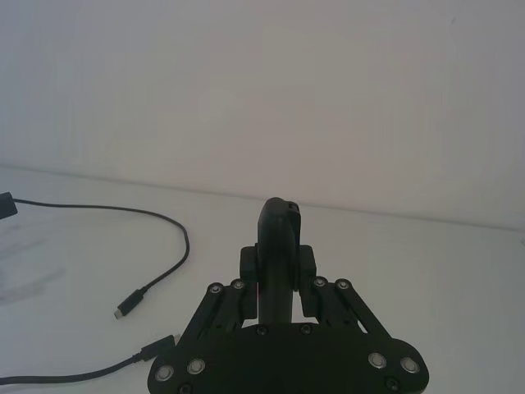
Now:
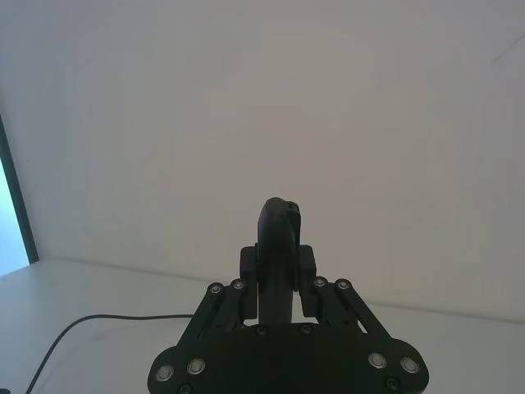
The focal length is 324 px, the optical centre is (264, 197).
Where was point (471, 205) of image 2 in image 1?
[379, 110]
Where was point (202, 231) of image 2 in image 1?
[128, 130]
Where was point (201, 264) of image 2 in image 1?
[129, 166]
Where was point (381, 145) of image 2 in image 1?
[304, 45]
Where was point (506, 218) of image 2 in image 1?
[406, 123]
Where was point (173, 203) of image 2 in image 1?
[96, 100]
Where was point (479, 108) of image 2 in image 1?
[394, 11]
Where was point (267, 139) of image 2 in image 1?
[193, 31]
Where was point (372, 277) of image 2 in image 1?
[290, 177]
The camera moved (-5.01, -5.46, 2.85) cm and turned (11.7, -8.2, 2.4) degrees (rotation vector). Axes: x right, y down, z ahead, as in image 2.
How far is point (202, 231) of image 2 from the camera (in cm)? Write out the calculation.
Same point in image 1: (128, 130)
Lens distortion: small
With the camera's turn undone = (128, 130) rotated by (-11.7, 8.2, -2.4) degrees = (181, 203)
Parallax in y = 203 - 231 = -28 px
Pixels from centre = 203 - 197 = 6 px
Depth = (focal length * move down - pixels from centre * move ahead) / parallax = (324 * (-5.46) - 6 * 2.85) / (-28) = (-1769.04 - 17.1) / (-28) = -1786.14 / (-28) = 63.8 cm
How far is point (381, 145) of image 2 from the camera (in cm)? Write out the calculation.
Same point in image 1: (304, 45)
Lens distortion: small
With the camera's turn undone = (304, 45) rotated by (-11.7, 8.2, -2.4) degrees = (343, 115)
Parallax in x = 343 - 381 = -38 px
Pixels from centre = 343 - 264 = 79 px
Depth = (focal length * move right - pixels from centre * move ahead) / parallax = (324 * (-5.01) - 79 * 2.85) / (-38) = (-1623.24 - 225.15) / (-38) = -1848.39 / (-38) = 48.6 cm
